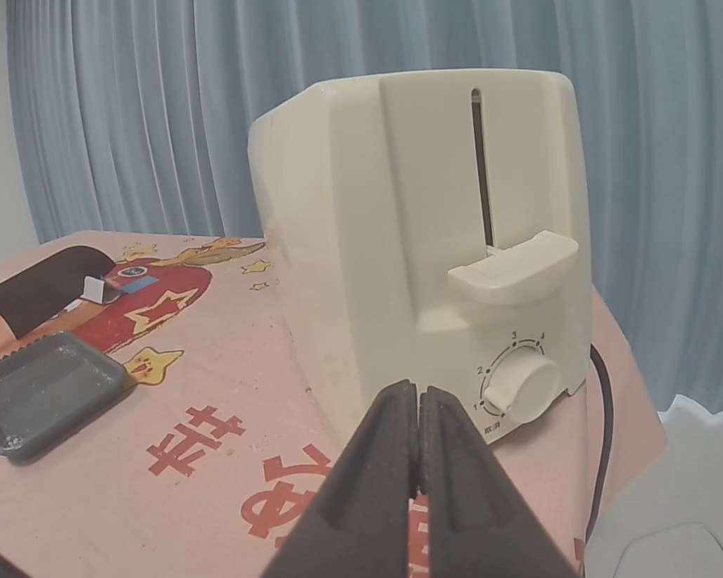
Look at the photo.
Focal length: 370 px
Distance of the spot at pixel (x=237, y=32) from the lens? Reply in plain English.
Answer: 40 inches from the camera.
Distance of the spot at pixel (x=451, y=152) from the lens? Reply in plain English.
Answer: 4 inches from the camera.
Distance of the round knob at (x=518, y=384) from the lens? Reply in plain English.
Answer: 5 inches from the camera.
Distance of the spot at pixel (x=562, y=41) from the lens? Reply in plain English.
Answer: 25 inches from the camera.
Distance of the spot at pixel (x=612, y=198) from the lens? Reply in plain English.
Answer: 29 inches from the camera.
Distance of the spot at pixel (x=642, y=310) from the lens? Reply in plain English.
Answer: 33 inches from the camera.
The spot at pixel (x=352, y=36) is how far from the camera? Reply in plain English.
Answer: Its depth is about 32 inches.
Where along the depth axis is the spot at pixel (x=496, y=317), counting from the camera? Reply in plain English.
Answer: Around 5 inches.
